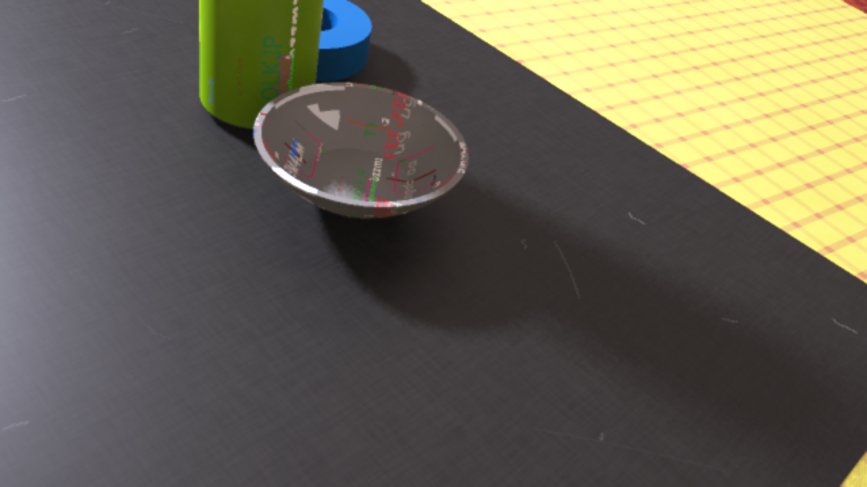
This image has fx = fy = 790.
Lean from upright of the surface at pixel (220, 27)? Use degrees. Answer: 0 deg
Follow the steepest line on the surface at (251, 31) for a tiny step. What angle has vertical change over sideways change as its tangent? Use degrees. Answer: 90 deg
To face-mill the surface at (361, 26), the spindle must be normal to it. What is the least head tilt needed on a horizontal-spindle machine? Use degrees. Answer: 90 deg
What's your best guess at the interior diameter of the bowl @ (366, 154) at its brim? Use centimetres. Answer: 8 centimetres
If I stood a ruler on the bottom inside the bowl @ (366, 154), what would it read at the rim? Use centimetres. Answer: 2 centimetres
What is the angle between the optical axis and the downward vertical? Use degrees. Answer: 50 deg
